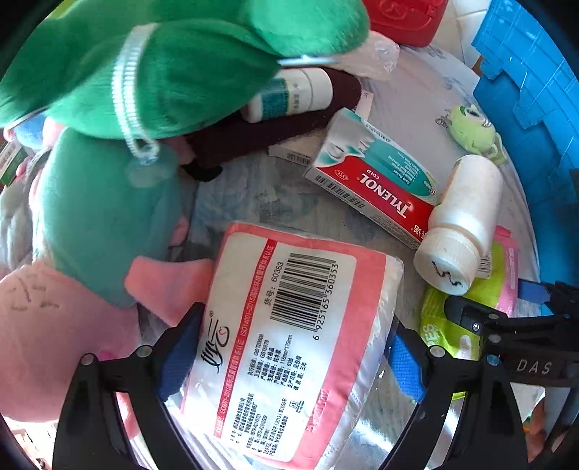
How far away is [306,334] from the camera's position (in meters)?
0.085

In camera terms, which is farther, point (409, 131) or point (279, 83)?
point (409, 131)

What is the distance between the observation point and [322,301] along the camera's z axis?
0.088m

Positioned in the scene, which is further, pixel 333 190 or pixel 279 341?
pixel 333 190

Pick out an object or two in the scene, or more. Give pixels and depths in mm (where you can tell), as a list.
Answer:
- pink-and-white tissue pack (297, 325): 87 mm
- dark maroon cloth (261, 133): 153 mm
- small white tube (289, 94)
- red box (405, 18)
- blue crate (532, 94)
- Tylenol box (368, 180): 138 mm

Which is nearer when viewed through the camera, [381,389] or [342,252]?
[342,252]

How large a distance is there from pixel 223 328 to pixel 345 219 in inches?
4.54

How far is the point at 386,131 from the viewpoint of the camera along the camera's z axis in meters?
0.185

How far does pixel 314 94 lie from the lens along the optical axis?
141 mm

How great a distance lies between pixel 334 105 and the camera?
0.524 ft

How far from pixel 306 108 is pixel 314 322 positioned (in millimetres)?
150

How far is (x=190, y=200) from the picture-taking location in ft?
0.529

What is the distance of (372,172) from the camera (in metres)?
0.140

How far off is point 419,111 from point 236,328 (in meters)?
0.286

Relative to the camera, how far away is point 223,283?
0.098 meters

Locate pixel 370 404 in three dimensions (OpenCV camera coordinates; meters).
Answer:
(0.062, 0.122, 0.127)

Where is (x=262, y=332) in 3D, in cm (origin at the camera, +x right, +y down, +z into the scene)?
(-1.1, 3.8, 8.8)
